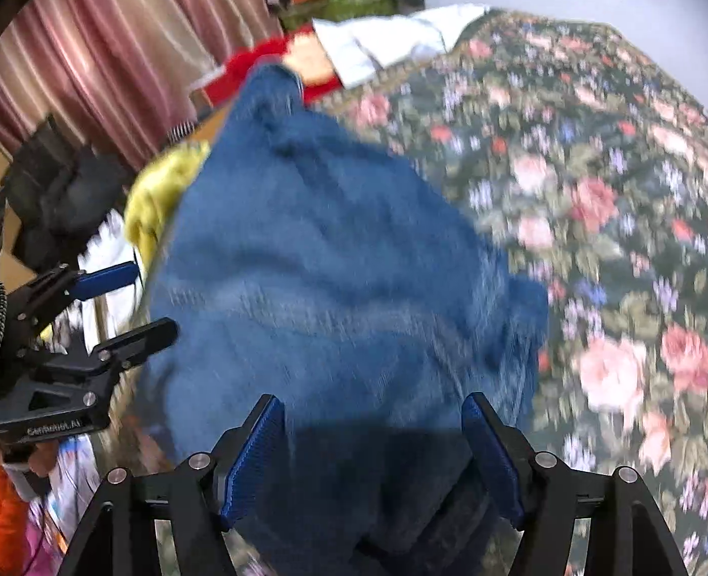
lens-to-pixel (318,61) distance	42.4 cm.
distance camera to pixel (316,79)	42.6 cm.
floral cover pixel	(621,227)
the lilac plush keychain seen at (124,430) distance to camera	Not found.
